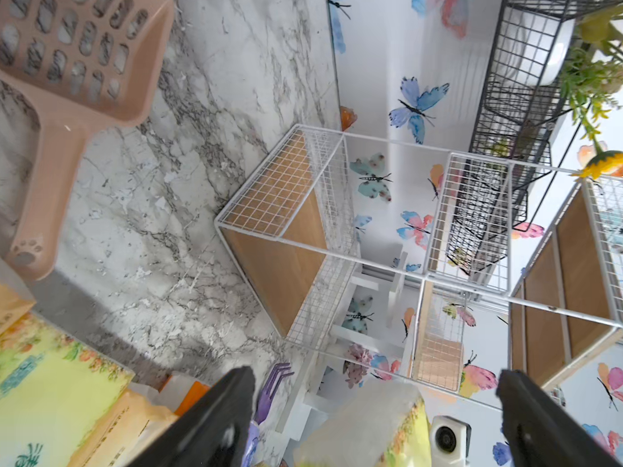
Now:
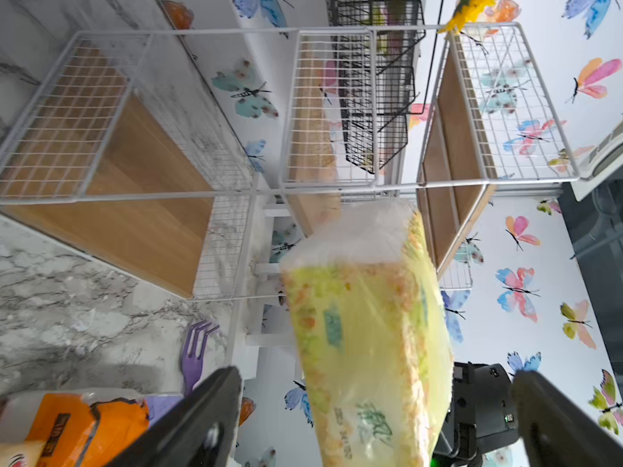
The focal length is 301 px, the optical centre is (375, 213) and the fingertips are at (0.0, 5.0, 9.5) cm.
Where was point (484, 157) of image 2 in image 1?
[616, 299]
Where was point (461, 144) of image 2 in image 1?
[584, 277]
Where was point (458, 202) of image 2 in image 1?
[571, 334]
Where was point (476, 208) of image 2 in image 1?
[598, 347]
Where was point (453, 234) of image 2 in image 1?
[561, 365]
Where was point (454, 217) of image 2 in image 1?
[564, 348]
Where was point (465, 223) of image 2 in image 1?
[580, 358]
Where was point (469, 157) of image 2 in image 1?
[595, 293]
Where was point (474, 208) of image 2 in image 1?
[595, 347]
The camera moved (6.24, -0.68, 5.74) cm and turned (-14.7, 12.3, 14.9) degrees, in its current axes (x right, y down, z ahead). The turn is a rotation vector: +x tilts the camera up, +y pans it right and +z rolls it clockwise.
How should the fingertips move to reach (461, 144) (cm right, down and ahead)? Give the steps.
Same point in image 1: (584, 277)
Lens distortion: small
With the camera's turn undone = (584, 277) rotated by (14.7, -12.3, -14.9) degrees = (499, 155)
Shift in x = 499 − 461 = 38 px
Pixels from centre = 499 − 375 = 124 px
Depth = (focal length × move right − pixels from centre × move ahead) ÷ shift = (301 × 6.24 − 124 × 5.74) ÷ 38 = (1878.24 − 711.76) ÷ 38 = 1166.48 ÷ 38 = 30.7 cm
Right of the camera ≈ 8.8 cm
Down from the camera ≈ -6.6 cm
From the fingertips = (right, down, depth) − fingertips = (8.8, -6.6, 30.7) − (0.0, 5.0, 9.5) = (8.8, -11.6, 21.2) cm
Between the fingers? no
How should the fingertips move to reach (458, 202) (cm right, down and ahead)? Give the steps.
Same point in image 1: (571, 334)
Lens distortion: small
With the camera's turn undone = (571, 334) rotated by (14.7, -12.3, -14.9) degrees = (494, 206)
Shift in x = 494 − 458 = 36 px
Pixels from centre = 494 − 375 = 119 px
Depth = (focal length × move right − pixels from centre × move ahead) ÷ shift = (301 × 6.24 − 119 × 5.74) ÷ 36 = (1878.24 − 683.06) ÷ 36 = 1195.18 ÷ 36 = 33.2 cm
Right of the camera = (x − centre x) × depth ÷ focal length = (458 − 375) × 33.2 ÷ 301 = 9.2 cm
Down from the camera = (y − centre y) × depth ÷ focal length = (202 − 213) × 33.2 ÷ 301 = -1.2 cm
From the fingertips = (right, down, depth) − fingertips = (9.2, -1.2, 33.2) − (0.0, 5.0, 9.5) = (9.2, -6.2, 23.7) cm
Between the fingers? no
